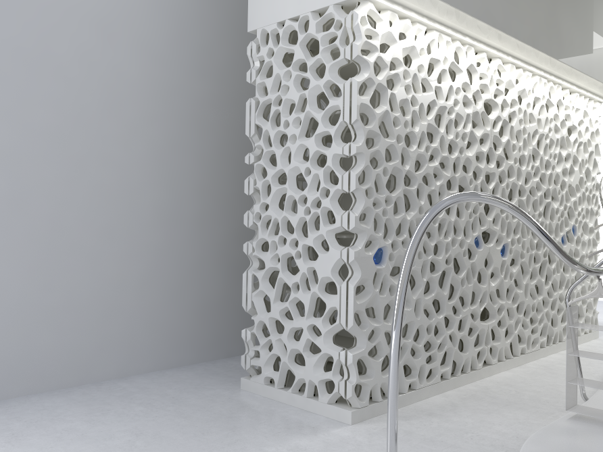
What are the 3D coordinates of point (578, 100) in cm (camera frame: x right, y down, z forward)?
(341, -155, 733)

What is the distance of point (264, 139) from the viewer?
199 inches

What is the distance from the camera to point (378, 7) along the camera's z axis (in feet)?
14.9

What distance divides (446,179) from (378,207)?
965mm

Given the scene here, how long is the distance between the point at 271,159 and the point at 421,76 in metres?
1.42

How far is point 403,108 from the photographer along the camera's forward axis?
16.1ft

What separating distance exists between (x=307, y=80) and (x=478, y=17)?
2.77 m

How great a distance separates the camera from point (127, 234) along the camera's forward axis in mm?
5553

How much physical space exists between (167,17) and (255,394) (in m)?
3.64

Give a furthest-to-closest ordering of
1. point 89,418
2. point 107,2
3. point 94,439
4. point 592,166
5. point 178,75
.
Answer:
point 592,166 > point 178,75 > point 107,2 > point 89,418 > point 94,439

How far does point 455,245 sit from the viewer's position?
5342mm

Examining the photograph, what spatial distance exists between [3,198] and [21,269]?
1.94 feet

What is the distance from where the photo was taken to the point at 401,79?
4.71 m

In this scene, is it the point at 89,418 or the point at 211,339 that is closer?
the point at 89,418

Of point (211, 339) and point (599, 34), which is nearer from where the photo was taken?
point (211, 339)

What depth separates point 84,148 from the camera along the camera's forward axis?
5249mm

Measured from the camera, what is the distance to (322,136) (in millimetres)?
4625

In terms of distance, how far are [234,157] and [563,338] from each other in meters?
4.39

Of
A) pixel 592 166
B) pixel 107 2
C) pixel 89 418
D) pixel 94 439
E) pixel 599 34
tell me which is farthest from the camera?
pixel 592 166

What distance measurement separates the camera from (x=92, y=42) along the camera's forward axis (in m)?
5.28

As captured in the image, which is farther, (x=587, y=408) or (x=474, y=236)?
(x=474, y=236)

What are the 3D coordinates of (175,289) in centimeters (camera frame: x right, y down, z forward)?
(-124, 63, 593)

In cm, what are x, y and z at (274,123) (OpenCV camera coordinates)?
(-22, -85, 501)
